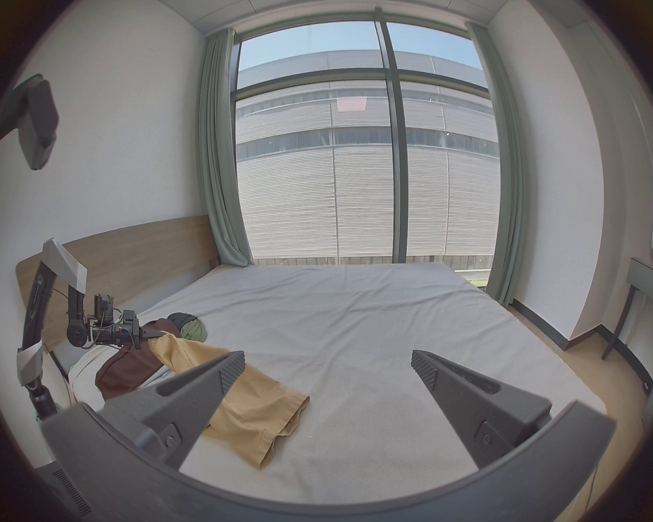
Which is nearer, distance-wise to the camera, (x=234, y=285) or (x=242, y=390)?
(x=242, y=390)

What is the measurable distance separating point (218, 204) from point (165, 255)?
0.58 m

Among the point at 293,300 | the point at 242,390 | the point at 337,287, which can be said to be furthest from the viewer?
the point at 337,287

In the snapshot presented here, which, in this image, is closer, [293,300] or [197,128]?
[293,300]

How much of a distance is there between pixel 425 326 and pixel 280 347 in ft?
1.79

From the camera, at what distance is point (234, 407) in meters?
0.29

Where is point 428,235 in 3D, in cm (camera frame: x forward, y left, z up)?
(133.2, -83.2, 21.0)

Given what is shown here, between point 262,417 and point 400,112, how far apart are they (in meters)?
1.80

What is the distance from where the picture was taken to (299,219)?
147.3 cm

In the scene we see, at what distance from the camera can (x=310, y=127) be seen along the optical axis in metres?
1.27

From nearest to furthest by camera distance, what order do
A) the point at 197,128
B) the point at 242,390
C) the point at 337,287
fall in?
the point at 242,390 < the point at 337,287 < the point at 197,128

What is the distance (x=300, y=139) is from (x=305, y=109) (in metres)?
0.29

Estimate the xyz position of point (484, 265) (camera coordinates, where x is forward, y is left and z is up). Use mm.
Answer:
(1309, -1447, -38)

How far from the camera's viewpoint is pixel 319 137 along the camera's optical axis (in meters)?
1.29

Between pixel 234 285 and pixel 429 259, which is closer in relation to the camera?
pixel 234 285

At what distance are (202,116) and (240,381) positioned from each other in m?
1.90

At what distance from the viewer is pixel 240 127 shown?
1288 millimetres

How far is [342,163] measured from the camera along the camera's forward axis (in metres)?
1.34

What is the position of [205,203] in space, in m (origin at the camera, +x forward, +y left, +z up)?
(1.334, 1.043, 0.500)

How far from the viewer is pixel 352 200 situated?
55.82 inches

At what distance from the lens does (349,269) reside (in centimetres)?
129.1

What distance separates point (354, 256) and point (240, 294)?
3.140ft

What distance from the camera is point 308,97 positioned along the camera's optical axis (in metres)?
1.20
